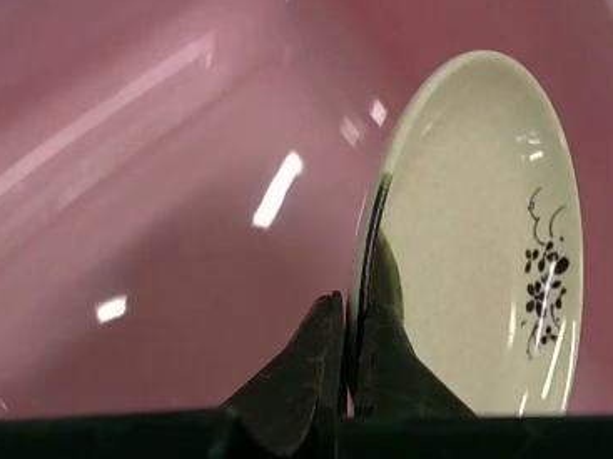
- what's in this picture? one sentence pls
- A gripper is holding a cream plate with a dark floral design by its rim, over a glossy pink surface.
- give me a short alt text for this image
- Gripper holding a floral cream plate
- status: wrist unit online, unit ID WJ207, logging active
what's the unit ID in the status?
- WJ207
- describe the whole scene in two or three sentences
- Dark gripper fingers come in from the bottom edge and close on the rim of a cream-coloured plate. The plate is tilted and has a small dark flower pattern on it. Behind it is a shiny pink surface with several bright light reflections.
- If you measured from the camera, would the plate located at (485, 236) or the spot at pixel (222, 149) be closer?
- the plate located at (485, 236)
